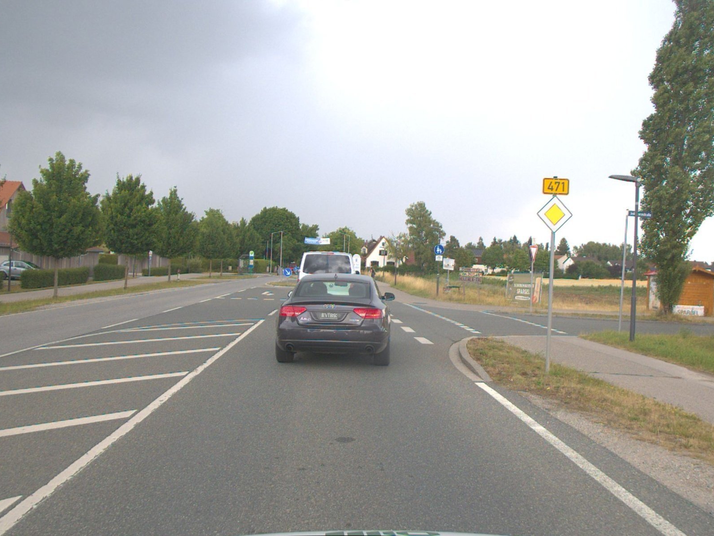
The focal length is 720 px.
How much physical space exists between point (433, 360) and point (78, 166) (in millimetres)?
28426

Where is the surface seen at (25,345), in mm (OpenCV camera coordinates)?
(-6066, 1355, 13082)

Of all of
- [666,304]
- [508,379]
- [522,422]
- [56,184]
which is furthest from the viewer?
[56,184]

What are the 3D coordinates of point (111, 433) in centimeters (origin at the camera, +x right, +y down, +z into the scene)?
(-222, 143, 649)

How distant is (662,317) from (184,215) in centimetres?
3922

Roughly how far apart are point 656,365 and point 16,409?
37.4 ft

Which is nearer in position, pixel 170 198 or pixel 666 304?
pixel 666 304

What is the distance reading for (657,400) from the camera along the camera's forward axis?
9257 mm

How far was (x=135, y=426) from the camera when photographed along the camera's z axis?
6.76 m

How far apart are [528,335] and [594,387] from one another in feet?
34.2

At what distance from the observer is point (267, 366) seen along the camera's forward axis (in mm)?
11074

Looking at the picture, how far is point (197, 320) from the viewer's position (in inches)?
766

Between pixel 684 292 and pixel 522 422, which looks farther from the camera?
pixel 684 292

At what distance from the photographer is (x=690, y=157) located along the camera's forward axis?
3007 centimetres

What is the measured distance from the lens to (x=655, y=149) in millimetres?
32012

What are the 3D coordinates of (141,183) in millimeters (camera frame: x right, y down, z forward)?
(-14128, -5249, 47017)

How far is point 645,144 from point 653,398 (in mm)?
25312

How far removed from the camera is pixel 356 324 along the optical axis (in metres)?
10.5

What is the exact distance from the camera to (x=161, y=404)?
25.9 ft

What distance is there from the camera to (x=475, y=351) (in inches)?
508

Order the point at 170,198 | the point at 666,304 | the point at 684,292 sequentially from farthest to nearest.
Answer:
the point at 170,198, the point at 684,292, the point at 666,304

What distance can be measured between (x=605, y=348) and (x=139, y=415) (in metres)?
12.7

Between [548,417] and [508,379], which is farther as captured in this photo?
[508,379]
